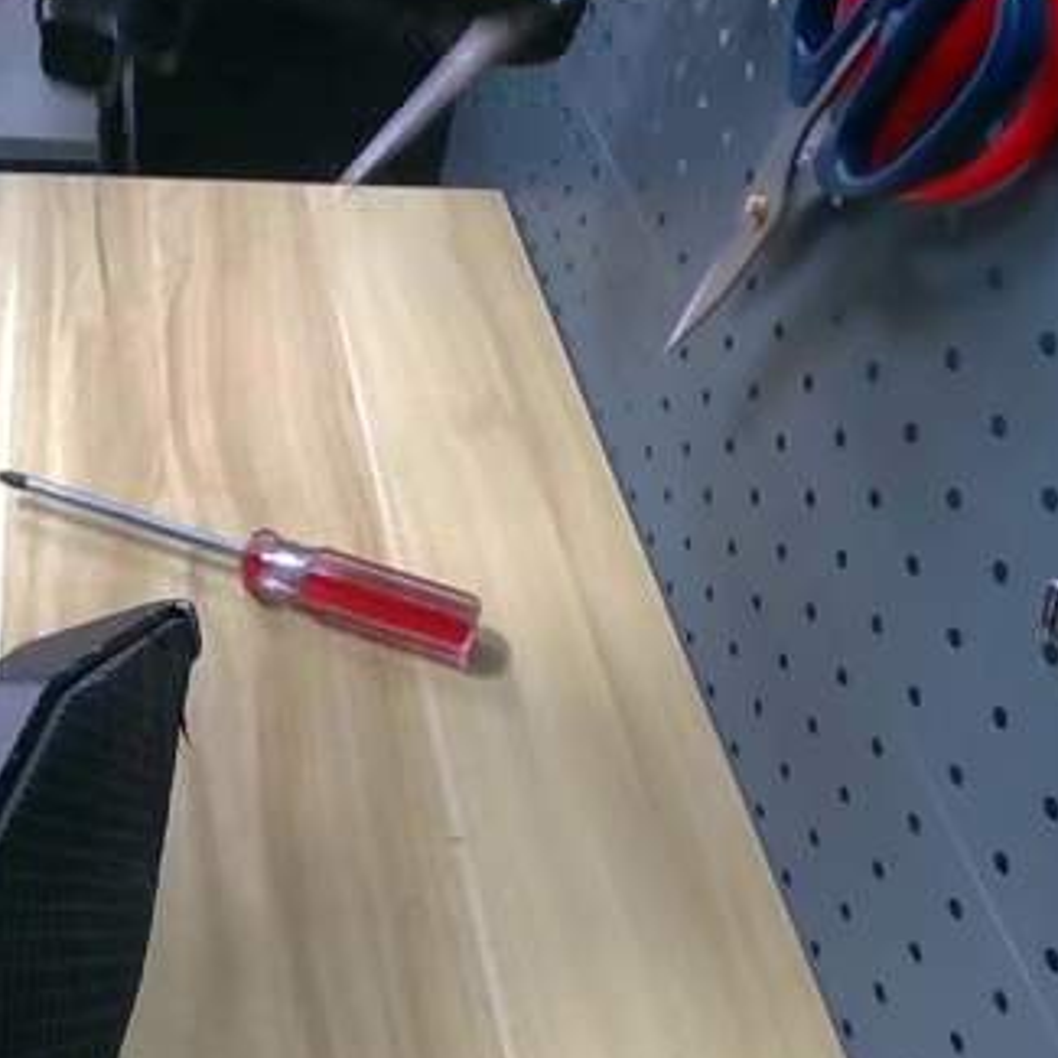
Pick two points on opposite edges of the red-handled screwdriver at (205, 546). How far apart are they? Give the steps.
Real size ≈ 17.7 cm
Edges: (2, 481), (473, 632)
Size in the image = √((473 - 2)² + (632 - 481)²) = 495 px
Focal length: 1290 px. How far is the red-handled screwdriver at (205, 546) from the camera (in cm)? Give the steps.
Depth = focal length · real size / size in the image = 1290 · 17.7 / 495 = 46.1 cm
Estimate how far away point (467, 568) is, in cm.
46.7
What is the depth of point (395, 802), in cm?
39.4
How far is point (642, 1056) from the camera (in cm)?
35.2
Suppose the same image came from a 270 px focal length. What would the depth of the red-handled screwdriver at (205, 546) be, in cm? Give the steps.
Depth = focal length · real size / size in the image = 270 · 17.7 / 495 = 9.7 cm
